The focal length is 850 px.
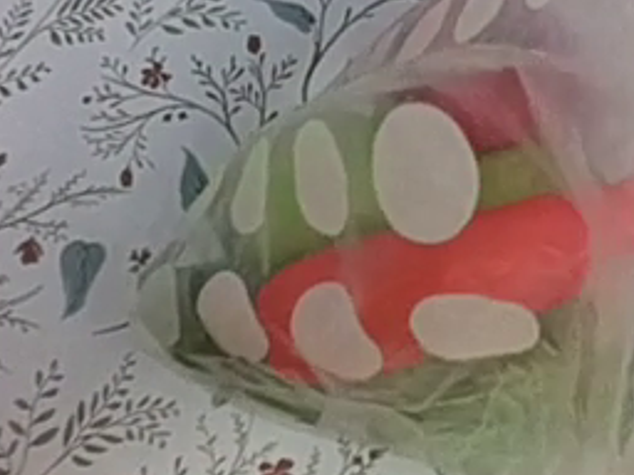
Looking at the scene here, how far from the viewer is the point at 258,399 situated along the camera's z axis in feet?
1.030

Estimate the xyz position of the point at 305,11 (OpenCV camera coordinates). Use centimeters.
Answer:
(-0.6, -10.5, 38.4)

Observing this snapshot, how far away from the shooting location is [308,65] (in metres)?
0.374

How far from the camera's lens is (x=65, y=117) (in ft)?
1.206

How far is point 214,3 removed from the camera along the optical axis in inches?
15.24

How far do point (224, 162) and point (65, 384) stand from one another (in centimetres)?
11.4

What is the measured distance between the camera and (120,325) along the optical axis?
33.5 centimetres

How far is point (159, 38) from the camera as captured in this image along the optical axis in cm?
38.1

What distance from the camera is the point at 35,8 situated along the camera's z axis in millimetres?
389

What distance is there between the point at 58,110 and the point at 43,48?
0.036 metres

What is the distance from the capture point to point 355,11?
0.384 m

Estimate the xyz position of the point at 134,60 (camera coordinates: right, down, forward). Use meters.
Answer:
(-0.085, -0.079, 0.377)

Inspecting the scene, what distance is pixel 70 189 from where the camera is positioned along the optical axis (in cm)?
35.6

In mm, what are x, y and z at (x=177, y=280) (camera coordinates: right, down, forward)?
(-51, 16, 304)
